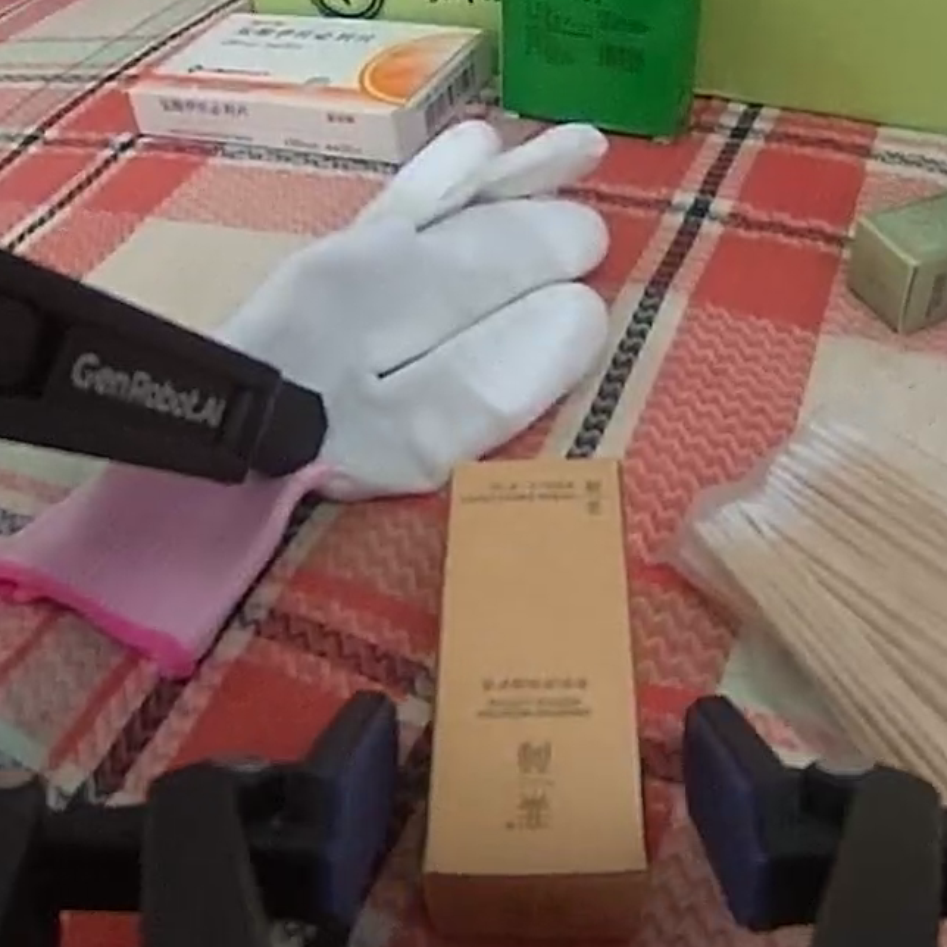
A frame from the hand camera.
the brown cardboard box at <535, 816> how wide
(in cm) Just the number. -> 2.5
